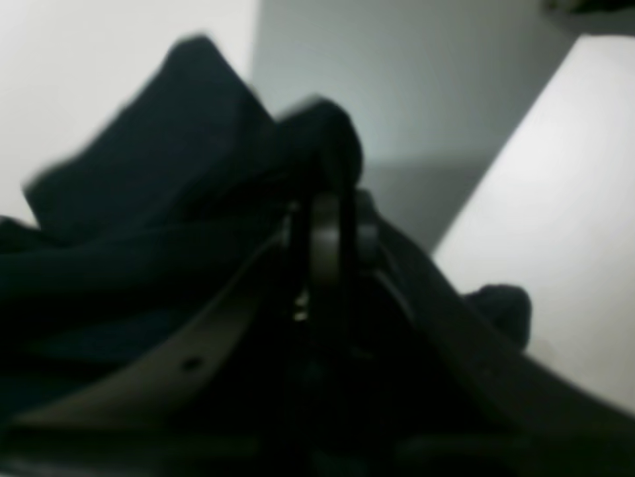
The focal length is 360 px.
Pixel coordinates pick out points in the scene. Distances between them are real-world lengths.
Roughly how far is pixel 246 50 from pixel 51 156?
0.18 metres

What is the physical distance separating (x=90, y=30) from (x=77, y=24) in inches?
0.84

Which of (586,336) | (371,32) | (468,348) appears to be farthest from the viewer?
(371,32)

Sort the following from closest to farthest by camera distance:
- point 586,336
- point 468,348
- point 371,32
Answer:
point 468,348
point 586,336
point 371,32

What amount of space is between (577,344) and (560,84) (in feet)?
0.41

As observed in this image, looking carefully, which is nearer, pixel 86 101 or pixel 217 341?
pixel 217 341

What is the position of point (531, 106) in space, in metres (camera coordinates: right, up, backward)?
(0.107, 0.065, -0.174)

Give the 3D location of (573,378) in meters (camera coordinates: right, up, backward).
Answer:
(0.109, -0.060, -0.147)

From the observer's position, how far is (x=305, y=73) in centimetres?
22.6

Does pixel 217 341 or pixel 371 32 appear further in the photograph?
pixel 371 32

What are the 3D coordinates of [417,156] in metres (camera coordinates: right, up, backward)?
(0.053, 0.044, -0.191)

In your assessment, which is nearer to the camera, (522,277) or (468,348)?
(468,348)

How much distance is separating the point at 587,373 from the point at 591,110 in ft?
0.40

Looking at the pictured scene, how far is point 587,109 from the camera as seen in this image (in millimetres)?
165

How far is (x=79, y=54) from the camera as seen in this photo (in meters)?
0.31

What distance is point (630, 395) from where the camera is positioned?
0.14 meters

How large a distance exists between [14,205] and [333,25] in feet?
0.93

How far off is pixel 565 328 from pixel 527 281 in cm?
2.5

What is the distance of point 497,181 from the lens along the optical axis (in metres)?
0.17

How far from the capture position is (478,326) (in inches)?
2.65

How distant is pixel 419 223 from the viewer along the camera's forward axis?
18.3 cm

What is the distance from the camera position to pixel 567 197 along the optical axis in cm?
16.1

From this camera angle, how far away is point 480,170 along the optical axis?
17.7 centimetres
